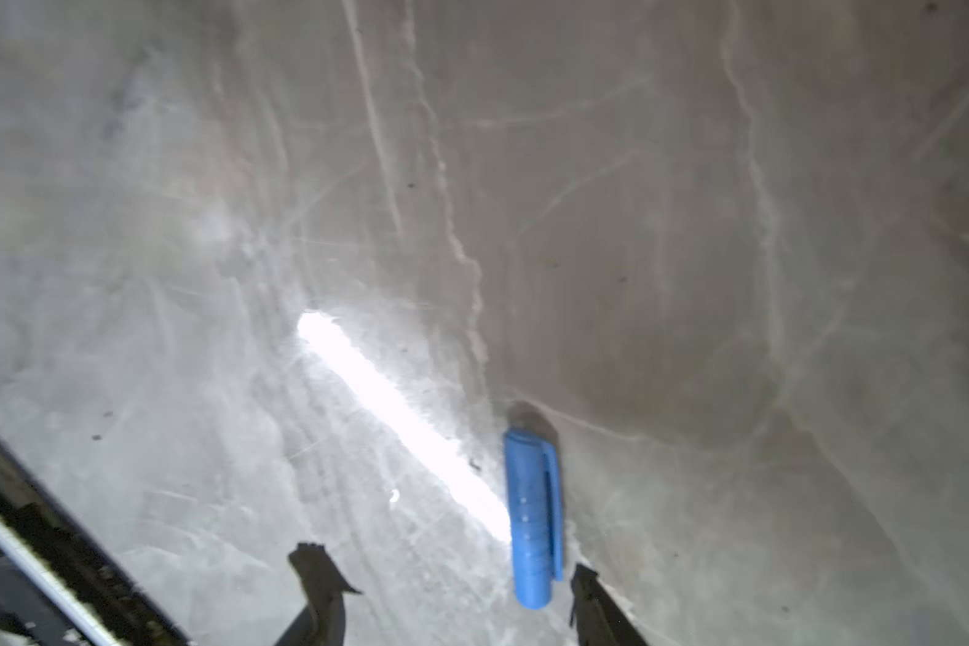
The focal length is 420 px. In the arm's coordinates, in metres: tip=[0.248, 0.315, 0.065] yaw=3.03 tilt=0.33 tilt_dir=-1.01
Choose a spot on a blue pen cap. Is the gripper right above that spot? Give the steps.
Blue pen cap: at (533, 517)
Going straight down, the gripper lands at: (484, 484)
Error right in the picture ~ 0.018 m
Error up in the picture ~ -0.005 m
Picture right, in the arm's axes = (cos(yaw), sin(yaw)) = (cos(3.03), sin(3.03)) = (-0.994, 0.111)
Picture up, in the arm's axes = (-sin(yaw), cos(yaw)) = (-0.111, -0.994)
Move = error right * picture right + error up * picture up = 0.018 * (-0.994, 0.111) + (-0.005) * (-0.111, -0.994) = (-0.017, 0.007) m
New position = tip + move = (0.248, 0.315) + (-0.017, 0.007) = (0.231, 0.322) m
Length of the move = sqrt((-0.017)**2 + 0.007**2) = 0.018 m
Lined up (within 0.02 m)? 0.018 < 0.02, so yes
